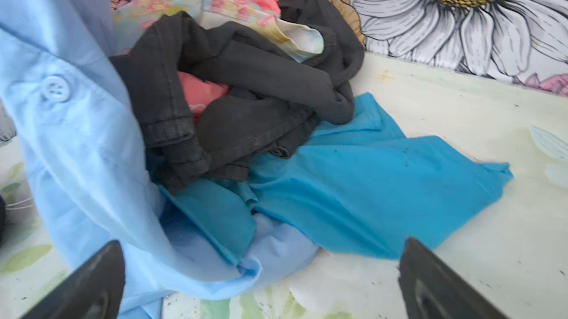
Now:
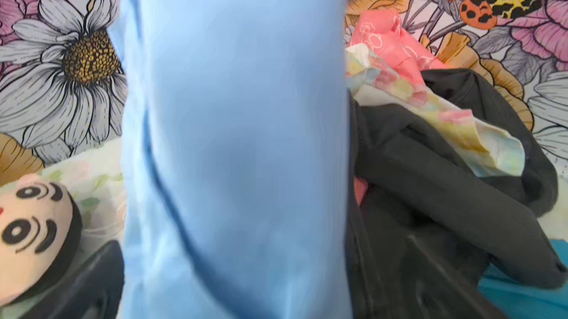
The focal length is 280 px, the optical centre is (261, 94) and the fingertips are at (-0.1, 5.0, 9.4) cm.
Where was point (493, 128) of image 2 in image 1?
[297, 25]
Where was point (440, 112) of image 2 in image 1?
[257, 20]
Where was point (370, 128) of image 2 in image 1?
[210, 42]
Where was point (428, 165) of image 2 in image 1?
[254, 59]
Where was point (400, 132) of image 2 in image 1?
[232, 39]
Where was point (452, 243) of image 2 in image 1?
[282, 105]
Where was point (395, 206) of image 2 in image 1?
[245, 93]
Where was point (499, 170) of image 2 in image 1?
[305, 52]
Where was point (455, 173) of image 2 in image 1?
[274, 60]
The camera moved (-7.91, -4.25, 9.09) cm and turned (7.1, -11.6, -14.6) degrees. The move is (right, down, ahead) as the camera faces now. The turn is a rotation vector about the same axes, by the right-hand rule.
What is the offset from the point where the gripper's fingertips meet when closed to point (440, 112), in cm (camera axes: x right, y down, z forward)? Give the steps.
Same point in image 1: (257, 20)
Lens distortion: small
Without the rotation = (257, 20) rotated by (-7.1, 11.6, 14.6) degrees = (328, 63)
Disparity in x = 328 − 440 = -112 px
Pixels from centre = 328 − 261 = 67 px
Depth = (focal length × move right − pixels from centre × move ahead) ÷ disparity = (280 × (-7.91) − 67 × 9.09) ÷ (-112) = (-2214.8 − 609.03) ÷ (-112) = -2823.83 ÷ (-112) = 25.2 cm
Right of the camera = (x − centre x) × depth ÷ focal length = (440 − 261) × 25.2 ÷ 280 = 16.1 cm
Down from the camera = (y − centre y) × depth ÷ focal length = (112 − 94) × 25.2 ÷ 280 = 1.6 cm
Offset = (right, down, depth) − fingertips = (16.1, 1.6, 25.2) − (-0.1, 5.0, 9.4) = (16.2, -3.4, 15.8) cm
Between the fingers? no
